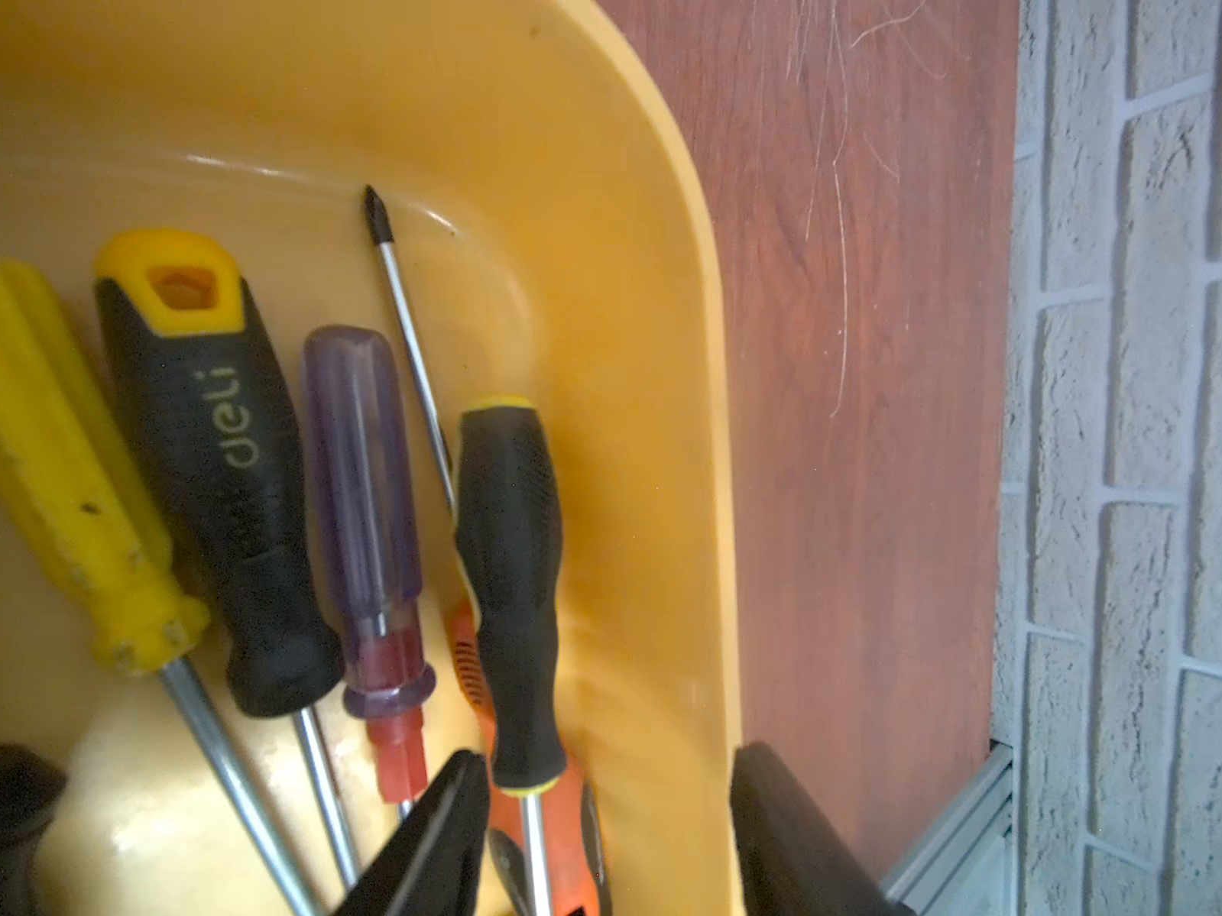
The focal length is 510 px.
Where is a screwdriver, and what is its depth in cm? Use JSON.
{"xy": [206, 415], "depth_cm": 9.0}
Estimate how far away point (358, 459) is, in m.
0.109
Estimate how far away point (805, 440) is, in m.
0.241
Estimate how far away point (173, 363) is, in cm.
8.7
